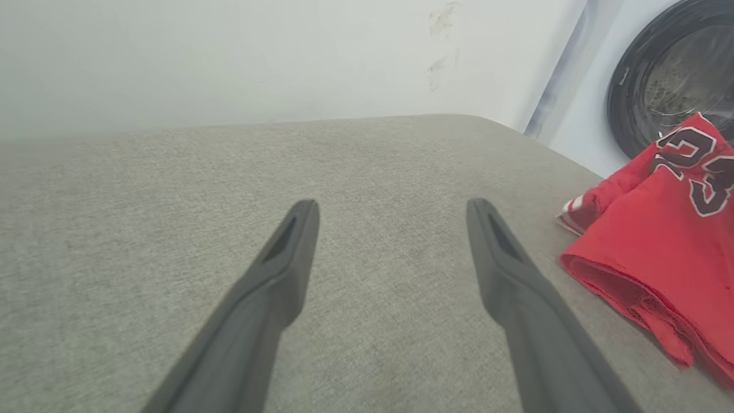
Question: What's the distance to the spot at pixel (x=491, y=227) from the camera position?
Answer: About 9.1 cm.

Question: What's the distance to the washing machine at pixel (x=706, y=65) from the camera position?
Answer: About 87.5 cm.

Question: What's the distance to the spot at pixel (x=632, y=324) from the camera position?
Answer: About 24.6 cm.

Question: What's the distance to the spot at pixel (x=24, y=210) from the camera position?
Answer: About 21.5 cm.

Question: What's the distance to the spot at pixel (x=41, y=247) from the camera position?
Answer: About 19.6 cm.

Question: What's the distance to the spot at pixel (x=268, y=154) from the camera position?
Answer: About 32.6 cm.

